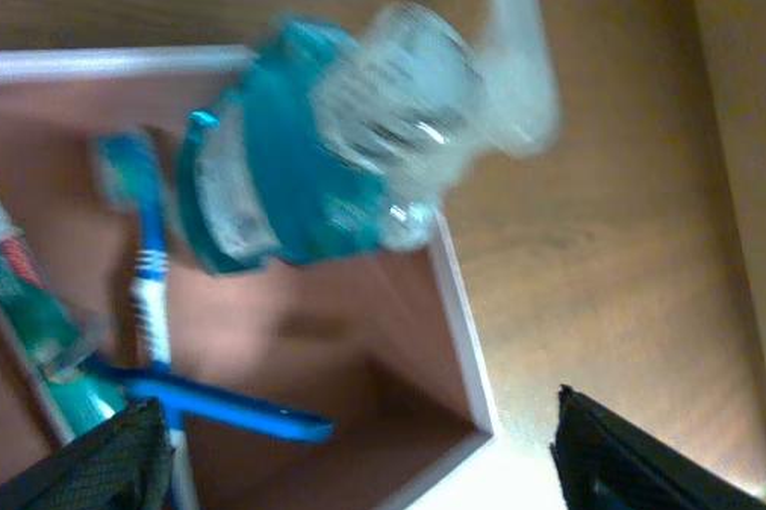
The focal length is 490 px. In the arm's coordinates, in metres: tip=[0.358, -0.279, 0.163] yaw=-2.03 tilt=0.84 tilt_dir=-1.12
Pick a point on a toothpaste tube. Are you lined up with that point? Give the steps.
Toothpaste tube: pixel (14, 298)
Spot straight below the gripper: (164, 368)
Error right in the image: about -0.061 m
Error up in the image: about 0.029 m
Image right, in the arm's axes = (cos(yaw), sin(yaw)) = (cos(-2.03), sin(-2.03)) = (-0.443, -0.896)
Image up, in the arm's axes = (-sin(yaw), cos(yaw)) = (0.896, -0.443)
Move = error right * image right + error up * image up = -0.061 * (-0.443, -0.896) + 0.029 * (0.896, -0.443) = (0.053, 0.042) m
New position = tip + move = (0.358, -0.279) + (0.053, 0.042) = (0.411, -0.237) m
Distance to move = sqrt(0.053^2 + 0.042^2) = 0.068 m
Lined up (within 0.02 m)? 0.068 >= 0.02, so no
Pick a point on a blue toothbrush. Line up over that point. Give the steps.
Blue toothbrush: pixel (150, 270)
Spot straight below the gripper: (164, 368)
Error right in the image: about -0.009 m
Error up in the image: about 0.046 m
Image right, in the arm's axes = (cos(yaw), sin(yaw)) = (cos(-2.03), sin(-2.03)) = (-0.443, -0.896)
Image up, in the arm's axes = (-sin(yaw), cos(yaw)) = (0.896, -0.443)
Move = error right * image right + error up * image up = -0.009 * (-0.443, -0.896) + 0.046 * (0.896, -0.443) = (0.045, -0.012) m
New position = tip + move = (0.358, -0.279) + (0.045, -0.012) = (0.403, -0.291) m
Distance to move = sqrt(0.045^2 + (-0.012)^2) = 0.047 m
Lined up before moving (within 0.02 m)? 0.047 >= 0.02, so no
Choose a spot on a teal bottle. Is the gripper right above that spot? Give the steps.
Teal bottle: pixel (282, 162)
Spot straight below the gripper: (164, 368)
Error right in the image: about 0.006 m
Error up in the image: about 0.070 m
Image right, in the arm's axes = (cos(yaw), sin(yaw)) = (cos(-2.03), sin(-2.03)) = (-0.443, -0.896)
Image up, in the arm's axes = (-sin(yaw), cos(yaw)) = (0.896, -0.443)
Move = error right * image right + error up * image up = 0.006 * (-0.443, -0.896) + 0.070 * (0.896, -0.443) = (0.060, -0.036) m
New position = tip + move = (0.358, -0.279) + (0.060, -0.036) = (0.418, -0.315) m
Distance to move = sqrt(0.060^2 + (-0.036)^2) = 0.070 m
Lined up (within 0.02 m)? 0.070 >= 0.02, so no
